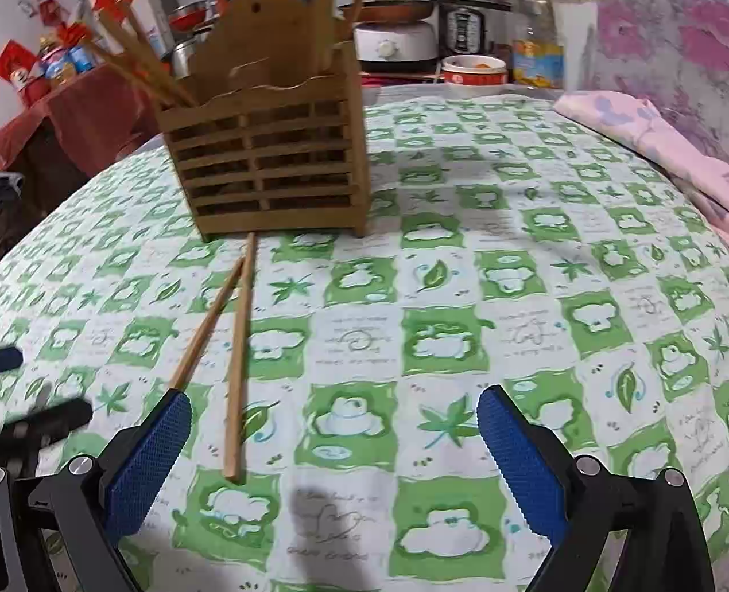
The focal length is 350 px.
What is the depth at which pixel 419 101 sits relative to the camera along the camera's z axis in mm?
504

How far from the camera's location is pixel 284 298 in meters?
0.215

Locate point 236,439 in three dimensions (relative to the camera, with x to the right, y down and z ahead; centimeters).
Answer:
(-5.8, 6.7, 14.6)

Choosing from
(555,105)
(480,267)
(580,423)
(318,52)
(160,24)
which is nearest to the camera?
(580,423)

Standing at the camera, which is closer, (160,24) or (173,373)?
(173,373)

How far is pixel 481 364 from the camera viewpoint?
0.164 meters

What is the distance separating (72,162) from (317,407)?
1.861 metres

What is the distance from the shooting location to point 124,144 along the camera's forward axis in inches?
60.14

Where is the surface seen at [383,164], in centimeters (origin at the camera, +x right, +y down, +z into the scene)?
(2.0, -13.3, 34.0)

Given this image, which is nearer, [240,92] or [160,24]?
[240,92]

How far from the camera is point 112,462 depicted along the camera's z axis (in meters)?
0.063

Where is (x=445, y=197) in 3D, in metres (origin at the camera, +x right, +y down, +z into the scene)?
(0.068, -0.082, 0.280)

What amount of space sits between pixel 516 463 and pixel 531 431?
0.034 ft

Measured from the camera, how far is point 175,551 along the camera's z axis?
0.345 feet

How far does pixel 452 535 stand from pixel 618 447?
86mm

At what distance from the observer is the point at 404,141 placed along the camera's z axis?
383 millimetres

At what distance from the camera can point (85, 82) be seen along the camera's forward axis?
110.5 cm

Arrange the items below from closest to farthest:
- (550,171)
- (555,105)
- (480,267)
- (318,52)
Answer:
(318,52) < (480,267) < (550,171) < (555,105)

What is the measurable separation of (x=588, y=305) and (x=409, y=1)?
96.2 centimetres

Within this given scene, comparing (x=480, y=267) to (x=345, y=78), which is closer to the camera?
(x=345, y=78)

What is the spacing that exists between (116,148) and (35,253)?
1.645 meters

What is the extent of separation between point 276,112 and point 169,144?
9.1 cm

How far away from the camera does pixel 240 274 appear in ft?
0.780
